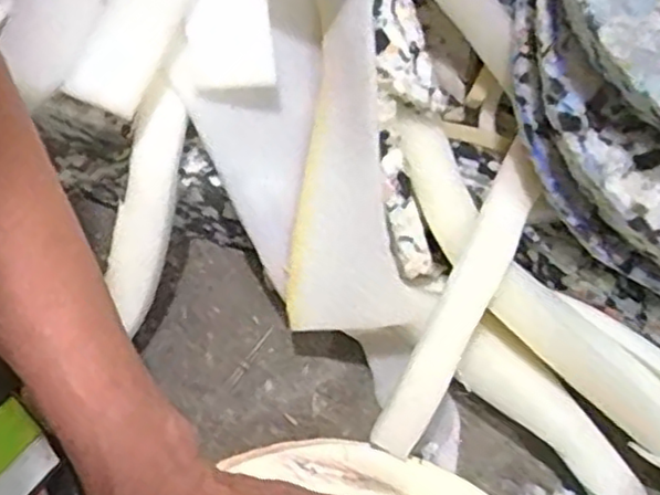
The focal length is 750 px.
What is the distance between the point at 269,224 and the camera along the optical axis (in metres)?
0.468

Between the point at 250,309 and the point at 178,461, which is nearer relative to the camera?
the point at 178,461

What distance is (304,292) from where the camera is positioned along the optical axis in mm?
460

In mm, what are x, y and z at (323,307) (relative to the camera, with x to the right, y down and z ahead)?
(-4, 37, 456)

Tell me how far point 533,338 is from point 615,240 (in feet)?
0.253

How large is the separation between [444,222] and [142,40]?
0.217 meters

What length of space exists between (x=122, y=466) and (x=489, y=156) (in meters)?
0.314

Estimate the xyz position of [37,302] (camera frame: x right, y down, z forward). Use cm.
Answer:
(-12.1, 2.3, 30.9)

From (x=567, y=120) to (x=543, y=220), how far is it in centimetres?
9.4

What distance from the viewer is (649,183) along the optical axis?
37.8cm

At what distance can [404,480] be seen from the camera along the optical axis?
424mm

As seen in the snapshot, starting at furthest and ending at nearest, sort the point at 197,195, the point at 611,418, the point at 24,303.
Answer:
the point at 197,195, the point at 611,418, the point at 24,303

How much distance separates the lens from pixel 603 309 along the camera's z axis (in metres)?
0.454

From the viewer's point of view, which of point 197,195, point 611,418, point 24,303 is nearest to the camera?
point 24,303

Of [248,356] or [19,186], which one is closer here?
[19,186]

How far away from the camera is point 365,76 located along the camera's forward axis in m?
0.450

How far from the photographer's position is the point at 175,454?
328 mm

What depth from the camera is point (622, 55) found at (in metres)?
0.346

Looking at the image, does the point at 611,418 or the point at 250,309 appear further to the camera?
the point at 250,309

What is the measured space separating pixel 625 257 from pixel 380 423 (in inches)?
6.57

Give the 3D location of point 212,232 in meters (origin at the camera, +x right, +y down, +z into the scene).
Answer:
(-0.082, -0.010, 0.523)

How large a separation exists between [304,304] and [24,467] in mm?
183

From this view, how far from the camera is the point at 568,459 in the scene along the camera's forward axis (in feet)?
1.454
